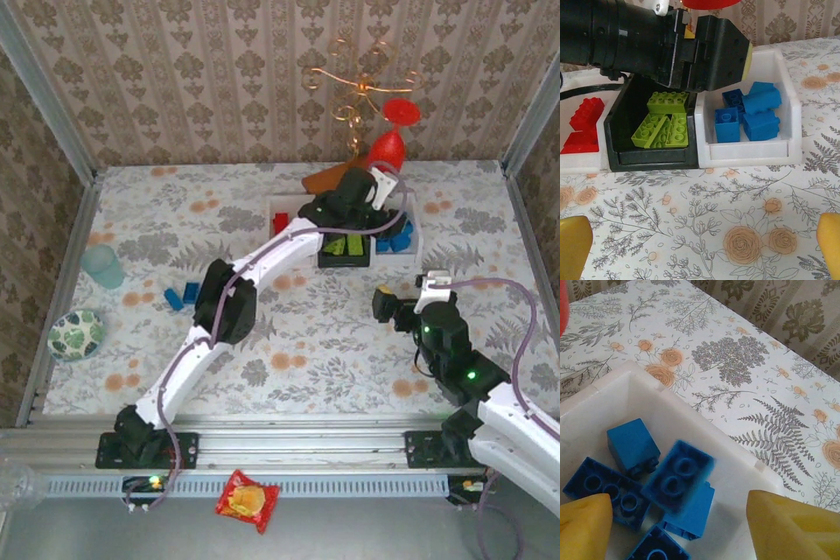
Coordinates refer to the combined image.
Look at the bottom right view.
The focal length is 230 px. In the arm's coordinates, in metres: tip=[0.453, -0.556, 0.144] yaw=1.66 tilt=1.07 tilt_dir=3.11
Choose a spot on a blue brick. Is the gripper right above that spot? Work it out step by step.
Blue brick: at (679, 475)
Spot straight below the gripper: (657, 530)
Offset right in the picture: about 0.010 m
Offset up in the picture: about 0.028 m
Picture right, in the arm's axes = (cos(yaw), sin(yaw)) = (cos(1.66), sin(1.66)) = (-0.089, 0.996)
Picture up, in the arm's axes = (-sin(yaw), cos(yaw)) = (-0.996, -0.089)
Move = offset right * picture right + offset up * picture up = 0.010 * (-0.089, 0.996) + 0.028 * (-0.996, -0.089) = (-0.029, 0.007) m
New position = tip + move = (0.453, -0.556) + (-0.029, 0.007) = (0.424, -0.549) m
Distance to move = sqrt((-0.029)^2 + 0.007^2) = 0.030 m
Lined up (within 0.02 m)? 0.030 >= 0.02, so no
